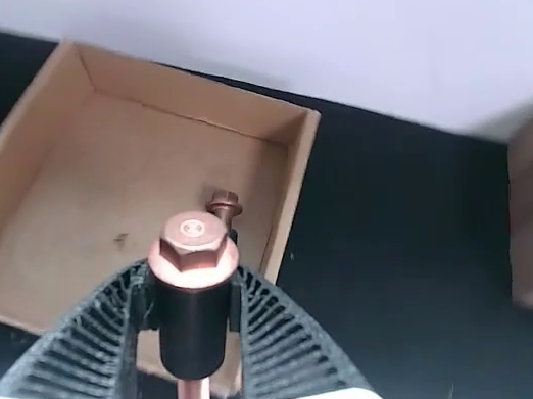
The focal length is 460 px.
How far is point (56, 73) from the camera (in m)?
0.259
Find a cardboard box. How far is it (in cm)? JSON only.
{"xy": [115, 143], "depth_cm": 28.1}
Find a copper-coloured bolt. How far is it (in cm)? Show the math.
Pixel: (224, 205)
Edges: (211, 197), (237, 215)
Apparent span = sqrt((237 - 211)**2 + (215 - 197)**2) = 32 px
Physical span ~ 1.7 cm
Distance = focal length * physical span / apparent span = 460 * 1.7 / 32 = 24.4 cm
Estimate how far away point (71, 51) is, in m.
0.266
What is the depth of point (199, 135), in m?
0.285
